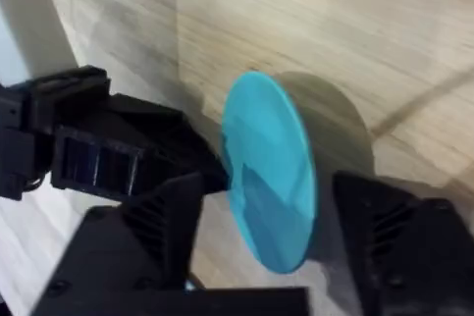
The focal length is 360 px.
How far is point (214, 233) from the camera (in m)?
0.273
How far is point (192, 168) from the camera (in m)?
0.224
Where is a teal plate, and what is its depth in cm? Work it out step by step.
Pixel: (266, 149)
Edge pixels: (255, 72), (284, 272)
Span in pixels = sqrt((284 - 255)**2 + (272 - 72)**2) = 202 px
Actual span ~ 10.9 cm
Distance from the camera = focal length * actual span / span in pixels = 360 * 10.9 / 202 = 19.4 cm
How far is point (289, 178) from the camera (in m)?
0.177
